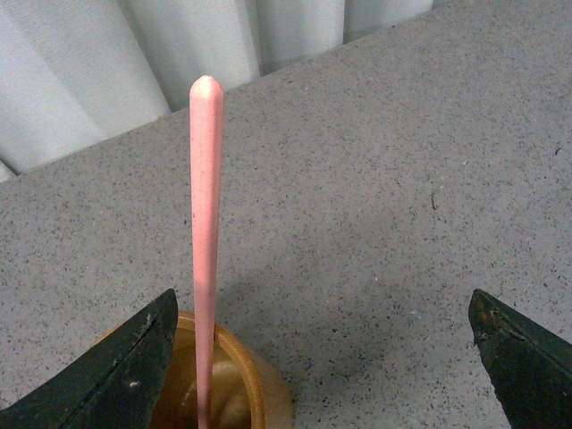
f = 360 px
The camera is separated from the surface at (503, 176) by 12.1 inches.
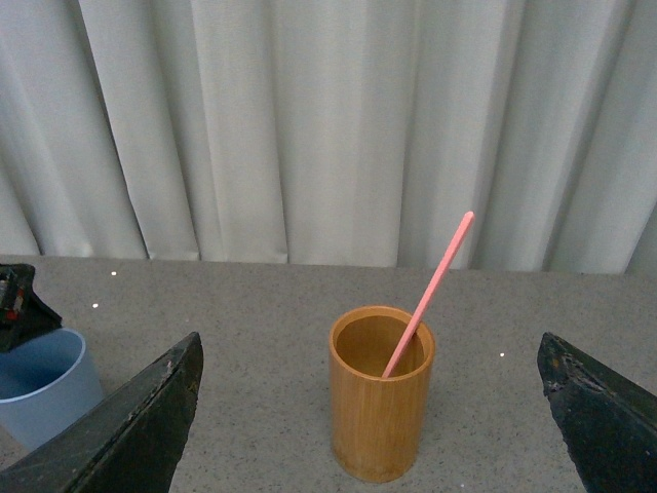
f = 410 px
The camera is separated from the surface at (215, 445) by 14.9 inches.
